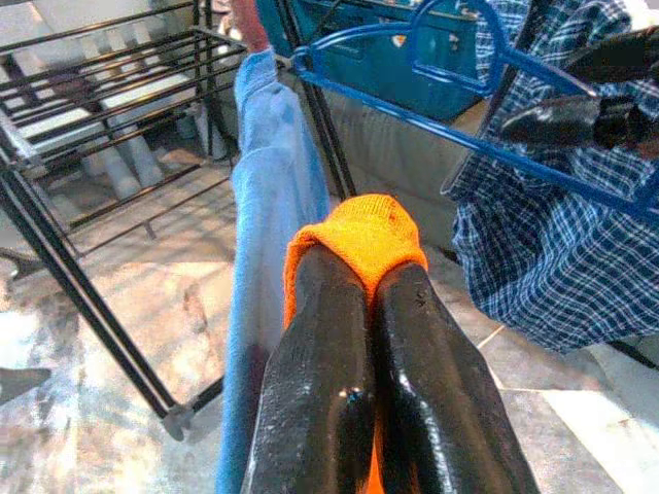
> How far into the scene is the surface at 632,19, counting from the camera? Answer in a sentence.
The surface at 632,19 has a depth from the camera of 14.2 inches.
> What distance separates the surface at 26,151 from the camera? Answer in a sentence.
Relative to the camera, the surface at 26,151 sits at a depth of 22.8 inches.
> Depth to the surface at 510,384, please. Answer in a sentence.
The camera sees the surface at 510,384 at a depth of 33.9 inches.
> How far into the scene is the surface at 219,219, counting from the camera? Answer in a sentence.
The surface at 219,219 is at a depth of 50.4 inches.
> In this image, which is closer: the surface at 513,285 or the surface at 25,304? Answer in a sentence.
Out of the surface at 513,285 and the surface at 25,304, closest to the camera is the surface at 513,285.
> The surface at 206,15 is how far from the camera? Answer in a sentence.
Judging by eye, the surface at 206,15 is 36.5 inches from the camera.
